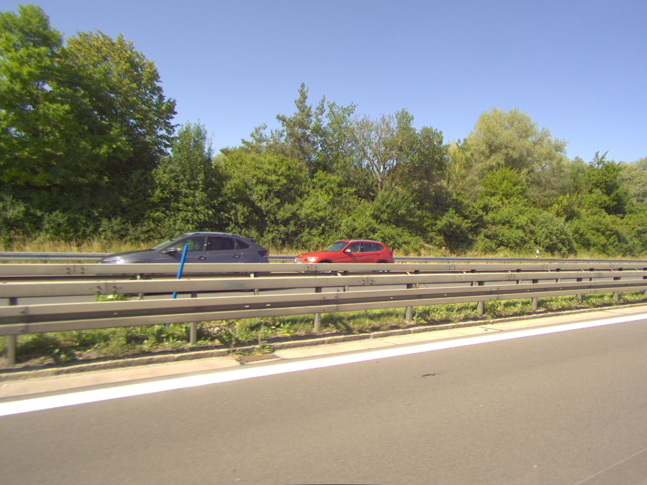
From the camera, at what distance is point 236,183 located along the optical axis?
80.9ft

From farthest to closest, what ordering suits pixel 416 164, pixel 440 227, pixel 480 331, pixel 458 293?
1. pixel 440 227
2. pixel 416 164
3. pixel 458 293
4. pixel 480 331

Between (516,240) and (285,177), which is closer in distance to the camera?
(285,177)

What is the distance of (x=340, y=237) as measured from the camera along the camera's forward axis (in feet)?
91.2

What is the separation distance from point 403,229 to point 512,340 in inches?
1007

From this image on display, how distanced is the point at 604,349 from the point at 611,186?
5781cm

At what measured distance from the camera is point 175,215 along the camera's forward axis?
23.4 m

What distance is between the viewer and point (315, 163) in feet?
109

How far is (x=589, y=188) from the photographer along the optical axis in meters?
55.6

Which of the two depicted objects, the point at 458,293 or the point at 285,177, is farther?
the point at 285,177

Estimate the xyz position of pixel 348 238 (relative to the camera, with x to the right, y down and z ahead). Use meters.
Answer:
(1.78, -0.29, 28.22)

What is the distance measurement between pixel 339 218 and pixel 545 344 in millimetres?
23089

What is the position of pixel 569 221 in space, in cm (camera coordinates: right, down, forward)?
(2842, -230, 4504)

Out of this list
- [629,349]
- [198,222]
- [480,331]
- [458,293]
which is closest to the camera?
[629,349]

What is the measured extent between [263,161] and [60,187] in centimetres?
1170

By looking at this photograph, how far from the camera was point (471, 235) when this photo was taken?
3579cm

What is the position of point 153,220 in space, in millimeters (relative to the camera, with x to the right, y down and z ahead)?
(-9436, -1203, 22422)

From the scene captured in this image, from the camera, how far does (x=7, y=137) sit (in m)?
19.1

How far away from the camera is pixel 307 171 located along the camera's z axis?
32.9 metres

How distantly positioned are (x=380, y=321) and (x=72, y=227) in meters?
19.5

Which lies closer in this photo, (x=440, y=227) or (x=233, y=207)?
(x=233, y=207)

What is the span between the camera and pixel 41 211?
64.9 ft

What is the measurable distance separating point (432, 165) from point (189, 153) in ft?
64.1
